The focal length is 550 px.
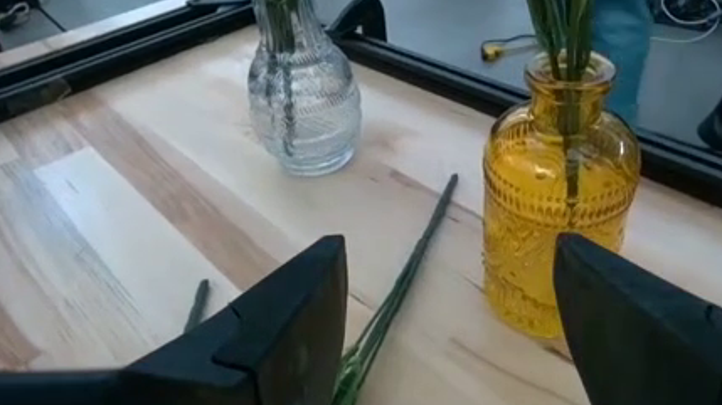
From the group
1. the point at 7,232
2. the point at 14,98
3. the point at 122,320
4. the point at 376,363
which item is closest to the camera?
the point at 376,363

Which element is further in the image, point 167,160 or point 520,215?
point 167,160

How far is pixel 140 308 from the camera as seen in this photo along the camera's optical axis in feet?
1.016

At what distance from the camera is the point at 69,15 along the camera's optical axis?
11.029 feet

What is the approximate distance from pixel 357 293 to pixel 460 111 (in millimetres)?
195

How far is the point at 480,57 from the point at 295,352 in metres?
2.461

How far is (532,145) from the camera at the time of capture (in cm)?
20.8

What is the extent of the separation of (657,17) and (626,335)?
2.947 metres

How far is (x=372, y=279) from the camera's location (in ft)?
0.994

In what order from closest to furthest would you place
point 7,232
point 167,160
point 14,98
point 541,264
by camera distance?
1. point 541,264
2. point 7,232
3. point 167,160
4. point 14,98

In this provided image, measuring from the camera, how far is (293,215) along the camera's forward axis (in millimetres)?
354

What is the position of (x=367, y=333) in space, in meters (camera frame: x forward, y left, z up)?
(0.275, -0.004, -0.065)

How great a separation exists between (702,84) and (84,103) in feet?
7.281

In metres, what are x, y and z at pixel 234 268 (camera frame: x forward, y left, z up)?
(0.324, 0.072, -0.037)

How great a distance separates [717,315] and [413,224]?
26.6 cm

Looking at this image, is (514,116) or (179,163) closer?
(514,116)

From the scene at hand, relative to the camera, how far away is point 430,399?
24.5 cm

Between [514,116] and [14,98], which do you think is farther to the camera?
[14,98]

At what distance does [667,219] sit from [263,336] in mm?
307

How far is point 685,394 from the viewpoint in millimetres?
64

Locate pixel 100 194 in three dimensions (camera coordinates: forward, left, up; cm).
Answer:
(39.8, 18.3, 0.7)

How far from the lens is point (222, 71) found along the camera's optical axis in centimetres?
53.6

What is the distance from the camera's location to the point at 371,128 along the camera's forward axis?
42.3cm
